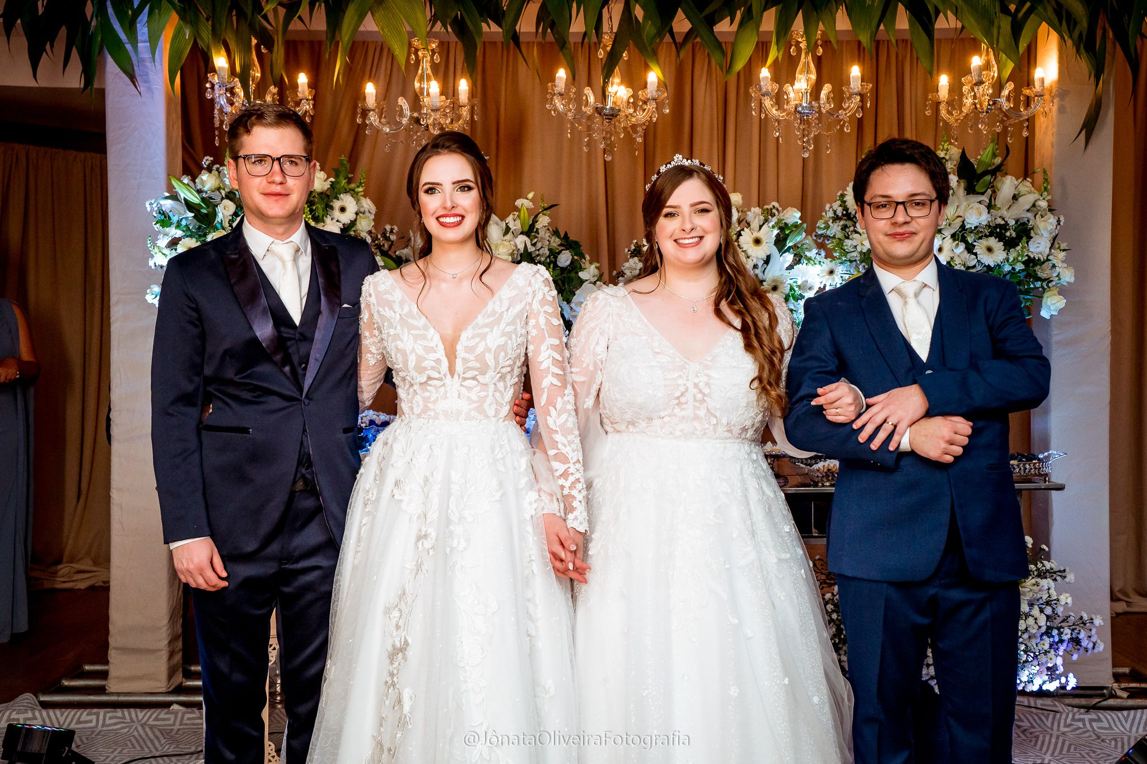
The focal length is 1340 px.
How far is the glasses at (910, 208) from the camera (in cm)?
266.8
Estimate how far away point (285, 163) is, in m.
2.704
